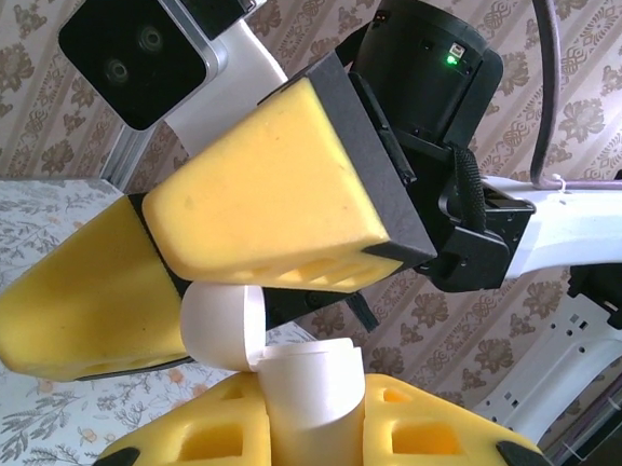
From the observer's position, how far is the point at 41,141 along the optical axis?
0.70 metres

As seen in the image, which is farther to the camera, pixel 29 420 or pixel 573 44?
pixel 573 44

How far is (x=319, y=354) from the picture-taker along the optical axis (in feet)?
0.24

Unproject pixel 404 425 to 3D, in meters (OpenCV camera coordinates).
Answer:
(0.016, 0.033, 0.070)

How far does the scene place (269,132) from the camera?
0.234ft

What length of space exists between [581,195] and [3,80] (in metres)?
0.70

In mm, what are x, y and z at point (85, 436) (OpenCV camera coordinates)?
(-199, 180, 363)

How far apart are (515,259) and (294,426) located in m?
0.23

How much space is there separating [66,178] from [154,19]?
743 millimetres

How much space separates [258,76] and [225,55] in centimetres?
1.4

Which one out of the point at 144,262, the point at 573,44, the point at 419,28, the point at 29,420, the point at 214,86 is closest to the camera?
the point at 144,262

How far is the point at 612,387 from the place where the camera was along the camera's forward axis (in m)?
0.70

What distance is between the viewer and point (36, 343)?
9.3 cm

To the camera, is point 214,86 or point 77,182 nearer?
point 214,86

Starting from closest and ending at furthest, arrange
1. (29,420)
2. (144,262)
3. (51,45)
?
(144,262)
(29,420)
(51,45)

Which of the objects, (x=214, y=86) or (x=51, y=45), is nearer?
(x=214, y=86)

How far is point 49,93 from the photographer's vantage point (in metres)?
0.65

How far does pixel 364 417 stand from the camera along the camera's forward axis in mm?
76

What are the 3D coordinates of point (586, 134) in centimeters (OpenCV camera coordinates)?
(45.0, -16.1, 68.5)

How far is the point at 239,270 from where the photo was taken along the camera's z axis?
6.9 cm

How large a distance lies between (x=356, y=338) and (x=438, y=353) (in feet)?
0.51

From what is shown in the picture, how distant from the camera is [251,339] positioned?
3.04 inches

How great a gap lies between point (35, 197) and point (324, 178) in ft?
2.32
